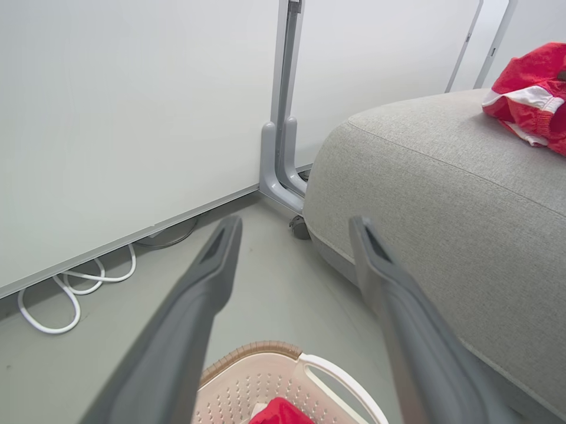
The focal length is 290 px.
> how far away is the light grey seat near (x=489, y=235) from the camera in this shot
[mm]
I'd estimate 317 millimeters.
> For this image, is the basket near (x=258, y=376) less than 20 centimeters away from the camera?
nope
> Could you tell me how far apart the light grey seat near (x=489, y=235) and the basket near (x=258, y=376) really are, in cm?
Just about 32 centimeters.
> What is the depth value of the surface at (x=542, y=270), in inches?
The camera is 11 inches from the surface at (x=542, y=270).
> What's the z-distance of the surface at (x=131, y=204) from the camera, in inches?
Depth: 21 inches.
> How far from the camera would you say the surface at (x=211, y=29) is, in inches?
Somewhere near 19 inches.
